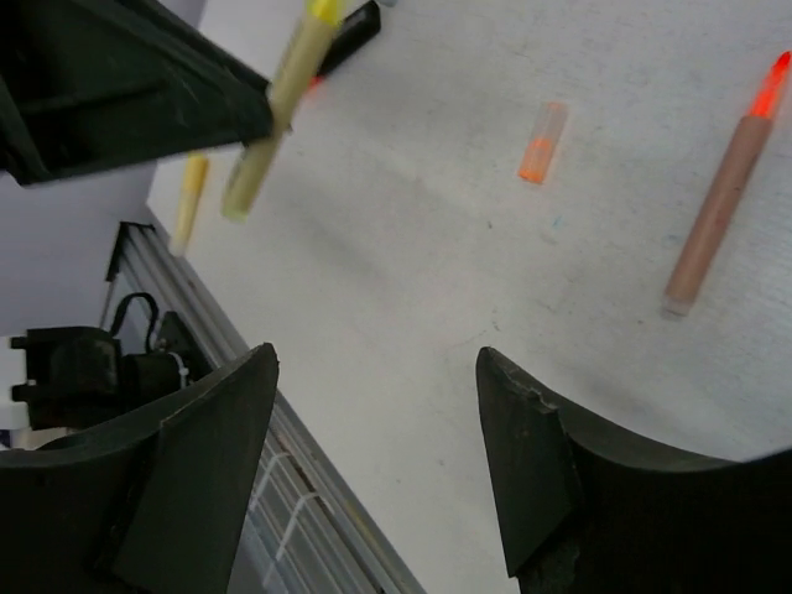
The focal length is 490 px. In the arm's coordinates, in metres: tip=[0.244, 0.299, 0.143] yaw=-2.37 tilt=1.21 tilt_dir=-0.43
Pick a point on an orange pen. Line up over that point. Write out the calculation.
Orange pen: at (751, 133)
Where the gripper would land: (558, 371)
Offset right in the picture ≈ 0.090 m
Offset up in the picture ≈ 0.090 m
Picture right, in the arm's axes = (cos(yaw), sin(yaw)) = (cos(-2.37), sin(-2.37)) = (-0.717, -0.697)
Picture up, in the arm's axes = (-sin(yaw), cos(yaw)) = (0.697, -0.717)
Move = offset right × picture right + offset up × picture up = 0.090 × (-0.717, -0.697) + 0.090 × (0.697, -0.717) = (-0.002, -0.127) m
Goal = tip + move = (0.244, 0.299) + (-0.002, -0.127) = (0.242, 0.172) m
Distance to move = √((-0.002)² + (-0.127)²) = 0.127 m
Lined up before the move (within 0.02 m)? 0.127 ≥ 0.02, so no
